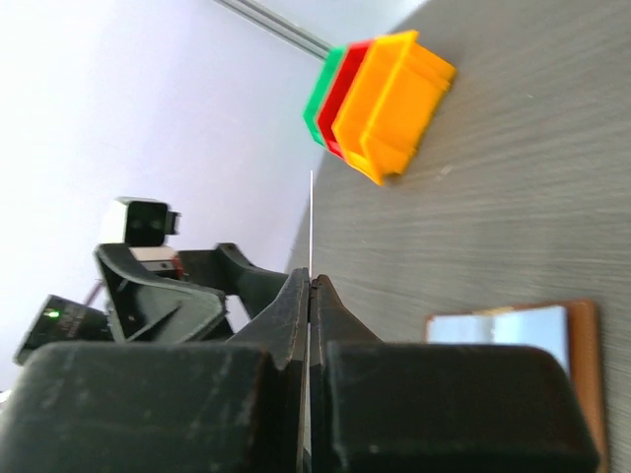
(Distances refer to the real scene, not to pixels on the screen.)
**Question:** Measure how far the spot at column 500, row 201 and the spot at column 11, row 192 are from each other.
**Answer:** The distance is about 78.3 centimeters.

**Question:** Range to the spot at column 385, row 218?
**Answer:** That's 51.1 centimeters.

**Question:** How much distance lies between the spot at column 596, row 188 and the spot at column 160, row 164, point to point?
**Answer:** The distance is about 72.3 centimeters.

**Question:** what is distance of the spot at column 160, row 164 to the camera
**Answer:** About 76.9 centimeters from the camera.

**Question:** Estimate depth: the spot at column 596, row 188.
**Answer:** Its depth is about 26.8 centimeters.

